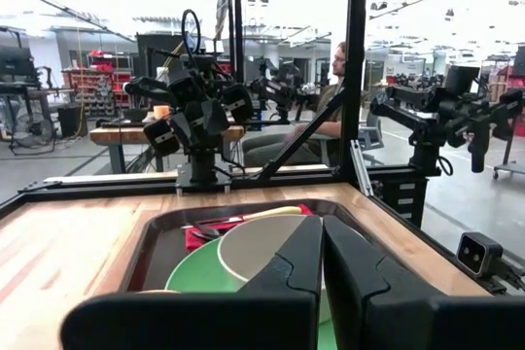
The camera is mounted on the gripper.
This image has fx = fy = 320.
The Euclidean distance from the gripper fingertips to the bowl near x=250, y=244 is 32.2 cm.
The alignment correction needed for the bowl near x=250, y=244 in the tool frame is 7.2 cm to the left and 16.9 cm down.
